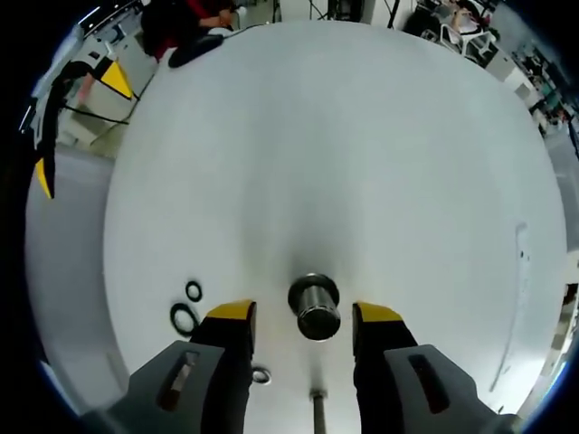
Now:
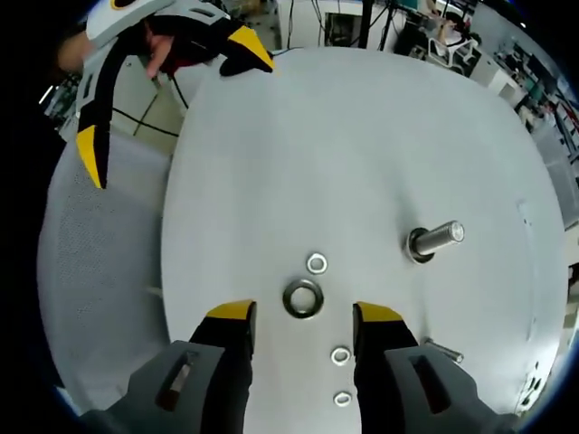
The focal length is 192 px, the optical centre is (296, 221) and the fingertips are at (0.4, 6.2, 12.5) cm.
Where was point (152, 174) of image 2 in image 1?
[97, 180]
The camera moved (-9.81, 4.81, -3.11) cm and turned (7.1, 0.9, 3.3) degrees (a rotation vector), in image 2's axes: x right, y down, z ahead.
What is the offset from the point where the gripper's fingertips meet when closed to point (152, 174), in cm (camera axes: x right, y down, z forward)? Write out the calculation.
Match in image 1: (97, 180)
Lens distortion: too large to triangulate
Estimated depth ≈ 20.2 cm
Right of the camera ≈ -19.5 cm
Down from the camera ≈ -6.4 cm
From the fingertips = (right, down, depth) - fingertips = (-19.5, -6.4, 20.2) - (0.4, 6.2, 12.5) = (-19.9, -12.6, 7.7) cm
Between the fingers? no
